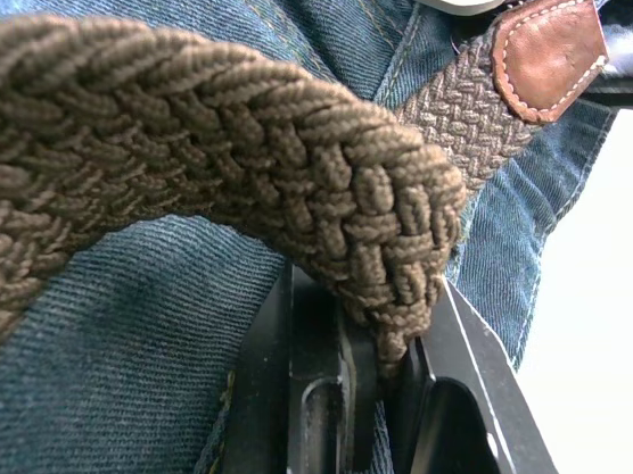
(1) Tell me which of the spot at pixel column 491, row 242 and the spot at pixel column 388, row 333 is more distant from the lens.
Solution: The spot at pixel column 491, row 242
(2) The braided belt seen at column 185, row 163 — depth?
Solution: 0.059 meters
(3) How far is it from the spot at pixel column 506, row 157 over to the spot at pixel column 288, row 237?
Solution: 0.077 meters
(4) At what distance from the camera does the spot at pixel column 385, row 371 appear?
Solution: 0.064 meters
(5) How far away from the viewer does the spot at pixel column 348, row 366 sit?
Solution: 0.063 meters
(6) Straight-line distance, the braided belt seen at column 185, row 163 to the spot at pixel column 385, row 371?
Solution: 0.040 meters
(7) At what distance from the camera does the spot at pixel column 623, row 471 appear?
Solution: 0.180 meters
